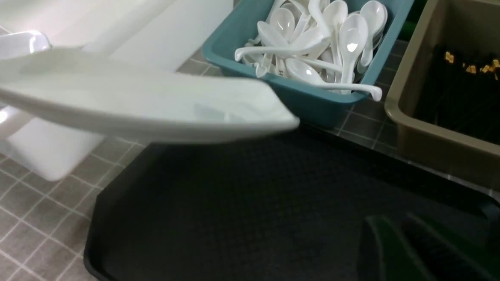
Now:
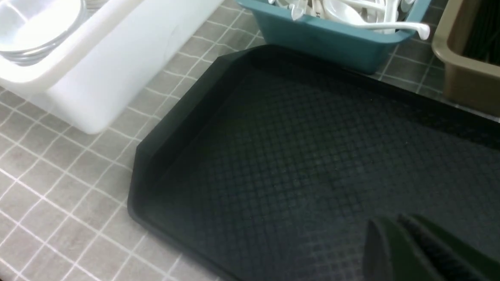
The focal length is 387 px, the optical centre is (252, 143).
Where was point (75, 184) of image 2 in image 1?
[30, 233]
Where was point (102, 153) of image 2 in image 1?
[61, 201]
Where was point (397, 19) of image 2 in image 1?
[353, 80]
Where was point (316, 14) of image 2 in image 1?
[279, 72]
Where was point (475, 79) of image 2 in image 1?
[424, 139]
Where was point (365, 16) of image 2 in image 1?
[324, 76]
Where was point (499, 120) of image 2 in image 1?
[448, 176]
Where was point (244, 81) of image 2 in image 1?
hidden
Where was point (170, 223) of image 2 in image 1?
[127, 276]
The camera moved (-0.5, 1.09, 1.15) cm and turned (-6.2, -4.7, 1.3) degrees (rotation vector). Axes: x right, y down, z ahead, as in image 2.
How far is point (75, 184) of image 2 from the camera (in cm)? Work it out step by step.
Same point in image 1: (30, 233)
Lens distortion: small
With the camera's turn undone = (30, 233) rotated by (6.2, 4.7, -1.3) degrees = (76, 191)
Disparity in y = 191 - 184 = 7 px, too small to triangulate
Estimated depth ~ 48.0 cm
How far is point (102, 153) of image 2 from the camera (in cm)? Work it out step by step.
Same point in image 1: (61, 201)
Lens distortion: small
With the camera's turn undone = (61, 201) rotated by (6.2, 4.7, -1.3) degrees = (102, 161)
Disparity in y = 161 - 153 = 8 px, too small to triangulate
Estimated depth ~ 50.1 cm
